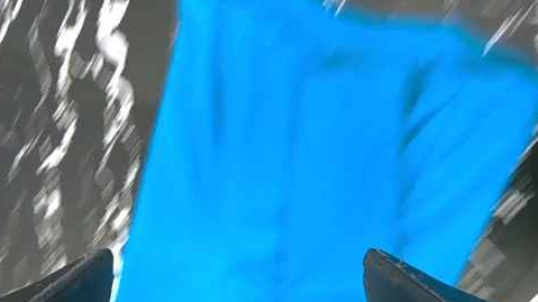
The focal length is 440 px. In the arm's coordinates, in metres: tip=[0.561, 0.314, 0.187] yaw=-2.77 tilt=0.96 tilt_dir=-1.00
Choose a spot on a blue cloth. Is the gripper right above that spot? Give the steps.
Blue cloth: at (320, 137)
Spot straight below the gripper: (303, 244)
Offset right in the picture: about 0.014 m
Offset up in the picture: about 0.072 m
Picture right, in the arm's axes = (cos(yaw), sin(yaw)) = (cos(-2.77), sin(-2.77)) = (-0.932, -0.363)
Picture up, in the arm's axes = (-sin(yaw), cos(yaw)) = (0.363, -0.932)
Move = offset right * picture right + offset up * picture up = 0.014 * (-0.932, -0.363) + 0.072 * (0.363, -0.932) = (0.013, -0.072) m
Target = tip + move = (0.561, 0.314) + (0.013, -0.072) = (0.574, 0.242) m
Distance to move = sqrt(0.013^2 + (-0.072)^2) = 0.073 m
Lined up (within 0.02 m)? 0.073 >= 0.02, so no
